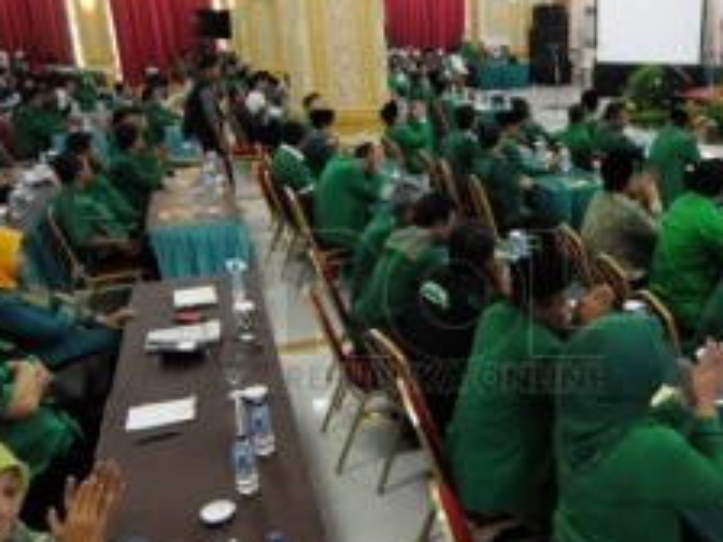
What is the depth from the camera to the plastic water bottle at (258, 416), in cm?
256.1
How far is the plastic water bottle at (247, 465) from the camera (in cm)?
236.7
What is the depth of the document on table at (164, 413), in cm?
277.9
